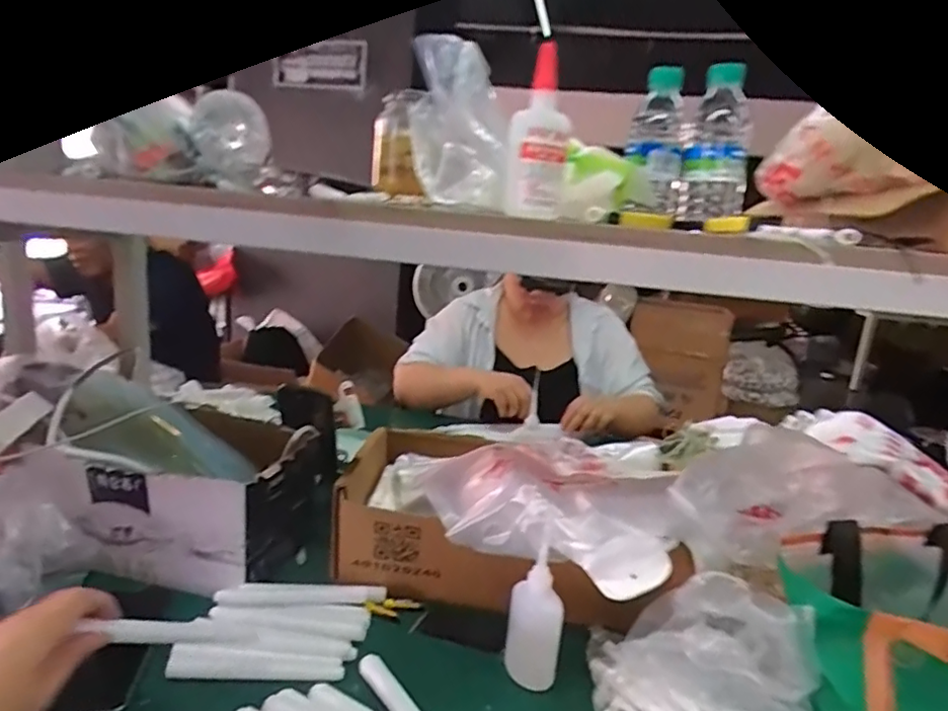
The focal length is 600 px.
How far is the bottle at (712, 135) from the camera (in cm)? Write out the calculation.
Opposite edges: (724, 62), (702, 229)
Actual span ≈ 16.6 cm
Span in pixels = √((724 - 702)² + (229 - 62)²) = 168 px
Depth = focal length × actual span / span in pixels = 600 × 16.6 / 168 = 59.3 cm
